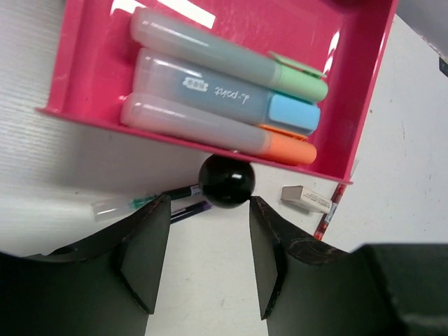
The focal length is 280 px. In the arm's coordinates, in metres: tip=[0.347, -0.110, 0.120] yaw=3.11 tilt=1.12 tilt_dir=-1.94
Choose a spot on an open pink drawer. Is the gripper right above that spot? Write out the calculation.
Open pink drawer: pixel (364, 105)
Spot straight below the gripper: (208, 201)
Error right in the image ~ 0.083 m
Error up in the image ~ 0.059 m
Image right, in the arm's axes = (cos(yaw), sin(yaw)) = (cos(3.11), sin(3.11)) = (-1.000, 0.032)
Image up, in the arm's axes = (-sin(yaw), cos(yaw)) = (-0.032, -1.000)
Move = error right * image right + error up * image up = 0.083 * (-1.000, 0.032) + 0.059 * (-0.032, -1.000) = (-0.085, -0.056) m
Goal = tip + move = (0.347, -0.110) + (-0.085, -0.056) = (0.262, -0.166) m
Distance to move = sqrt((-0.085)**2 + (-0.056)**2) = 0.102 m
Lined up (within 0.02 m)? 0.102 >= 0.02, so no
